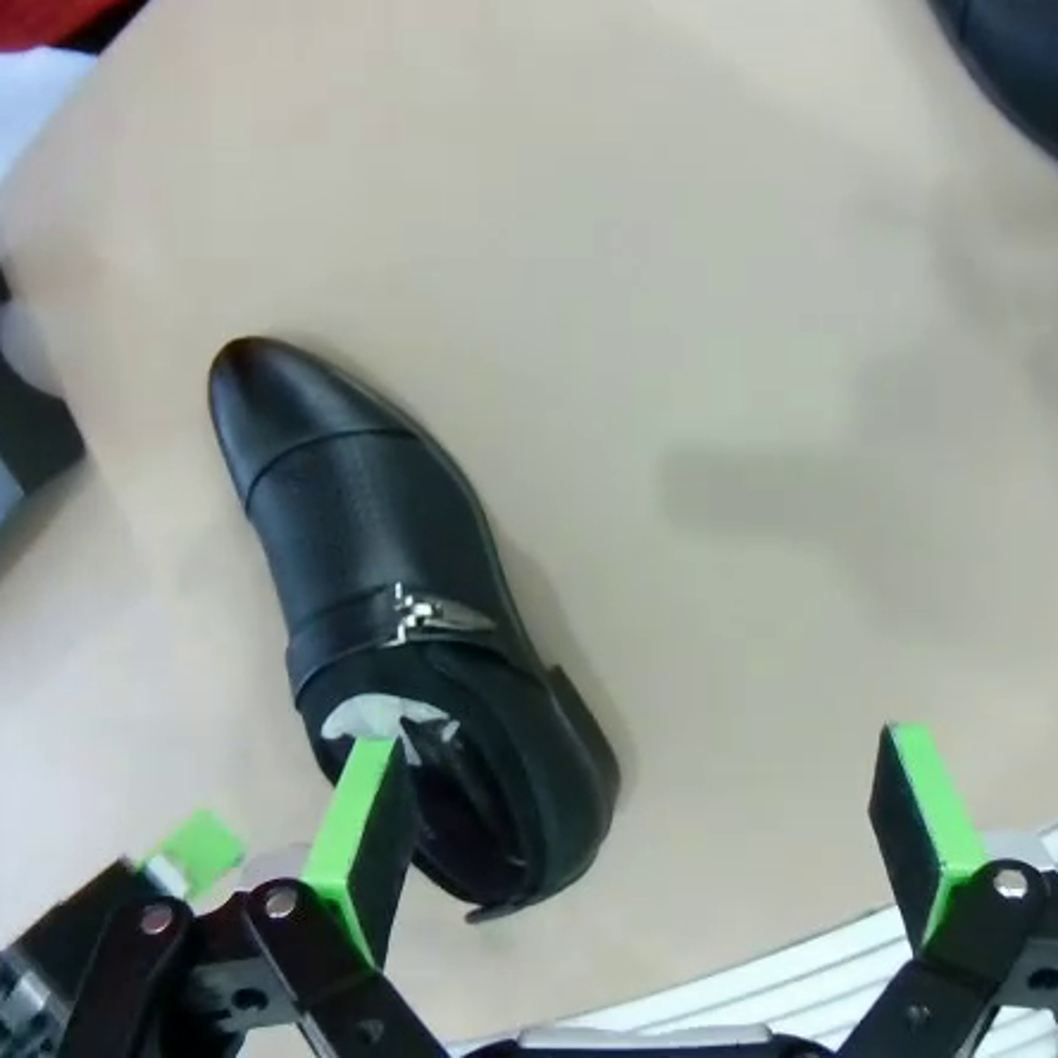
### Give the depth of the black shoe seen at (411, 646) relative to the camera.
I'd estimate 11.9 in.

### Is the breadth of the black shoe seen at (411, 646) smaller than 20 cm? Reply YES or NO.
YES

